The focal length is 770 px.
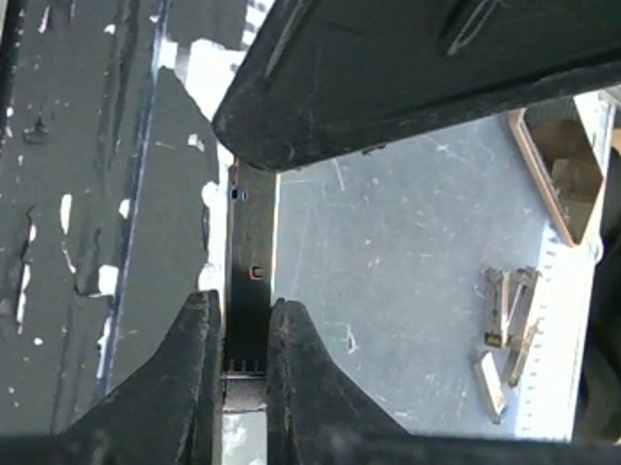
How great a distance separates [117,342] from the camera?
30.1cm

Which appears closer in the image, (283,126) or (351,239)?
(283,126)

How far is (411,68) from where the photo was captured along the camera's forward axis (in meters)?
0.105

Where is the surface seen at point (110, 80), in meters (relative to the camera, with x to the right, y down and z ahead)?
(-0.077, -0.059, 0.288)

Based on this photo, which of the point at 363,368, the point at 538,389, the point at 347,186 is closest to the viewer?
the point at 347,186

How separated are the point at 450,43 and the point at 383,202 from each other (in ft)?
1.104

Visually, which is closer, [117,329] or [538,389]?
[117,329]

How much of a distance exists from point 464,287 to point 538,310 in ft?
0.401

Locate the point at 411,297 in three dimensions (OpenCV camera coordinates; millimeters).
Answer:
(60, 39, 470)

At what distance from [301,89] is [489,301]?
0.465 metres

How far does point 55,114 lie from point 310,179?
14.7 centimetres

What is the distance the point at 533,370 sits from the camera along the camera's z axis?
614 millimetres

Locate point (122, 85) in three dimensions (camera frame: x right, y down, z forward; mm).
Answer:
(-74, -57, 293)

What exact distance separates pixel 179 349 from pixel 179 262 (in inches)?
8.63

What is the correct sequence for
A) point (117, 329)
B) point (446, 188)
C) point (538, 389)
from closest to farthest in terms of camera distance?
point (117, 329), point (446, 188), point (538, 389)

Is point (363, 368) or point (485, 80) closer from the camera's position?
point (485, 80)

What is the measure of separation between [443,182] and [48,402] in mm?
290

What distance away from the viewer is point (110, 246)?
0.296 metres

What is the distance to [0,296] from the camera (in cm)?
26.2

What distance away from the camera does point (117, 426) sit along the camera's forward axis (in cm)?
8.0

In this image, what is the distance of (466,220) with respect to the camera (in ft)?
1.684

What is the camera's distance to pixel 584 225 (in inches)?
25.69

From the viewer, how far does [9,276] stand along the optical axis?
0.265m
